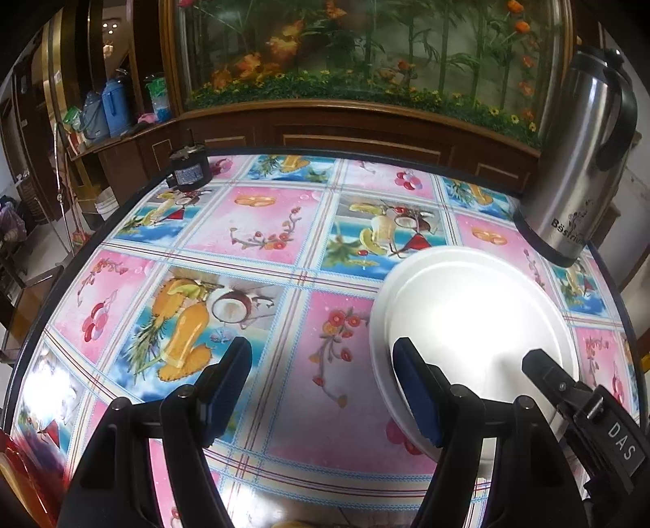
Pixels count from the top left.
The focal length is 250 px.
**Question:** I need to know if point (x=286, y=304) is closer than 0.3 m to the camera.
Options: Yes | No
**Answer:** Yes

**Question:** If I'm looking through this camera, how far away is point (x=325, y=198)?
Options: 0.15 m | 0.28 m | 0.08 m | 0.04 m
**Answer:** 0.28 m

**Question:** What's the distance to point (x=257, y=368) from the camera position?
Options: 0.15 m | 0.36 m | 0.10 m | 0.23 m
**Answer:** 0.15 m

**Question:** distance from camera to point (x=390, y=204)?
Options: 1.88 m | 0.98 m | 0.27 m | 0.51 m
**Answer:** 0.27 m

